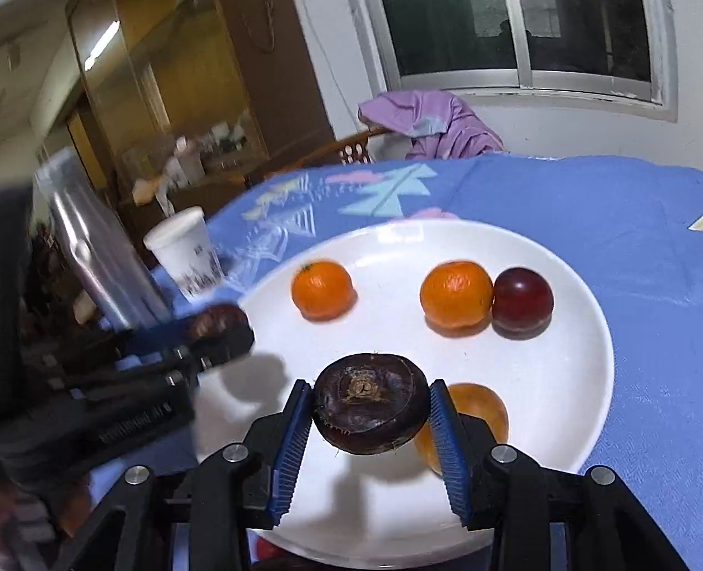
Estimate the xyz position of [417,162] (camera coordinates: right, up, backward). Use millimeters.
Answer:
(99, 187, -489)

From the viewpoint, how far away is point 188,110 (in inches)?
57.71

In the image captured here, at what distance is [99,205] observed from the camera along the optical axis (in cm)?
25.9

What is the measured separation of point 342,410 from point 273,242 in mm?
326

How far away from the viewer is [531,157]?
0.416 m

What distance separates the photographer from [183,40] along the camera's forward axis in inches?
42.57

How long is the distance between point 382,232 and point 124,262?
25.2 cm

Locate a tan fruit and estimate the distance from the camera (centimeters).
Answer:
(480, 407), 12.9 centimeters

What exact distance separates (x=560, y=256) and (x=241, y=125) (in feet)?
4.792

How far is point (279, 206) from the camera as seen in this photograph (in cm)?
48.5

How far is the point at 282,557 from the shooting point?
0.105 m

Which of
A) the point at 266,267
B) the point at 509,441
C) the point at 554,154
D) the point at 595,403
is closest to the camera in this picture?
the point at 595,403

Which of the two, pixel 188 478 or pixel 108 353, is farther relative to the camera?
pixel 108 353

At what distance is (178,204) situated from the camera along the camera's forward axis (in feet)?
4.065

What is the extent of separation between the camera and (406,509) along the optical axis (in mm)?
135

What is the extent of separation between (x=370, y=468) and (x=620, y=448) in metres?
0.139

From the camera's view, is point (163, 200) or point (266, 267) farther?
point (163, 200)

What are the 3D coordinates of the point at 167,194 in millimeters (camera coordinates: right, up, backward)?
(-770, 385, -1245)
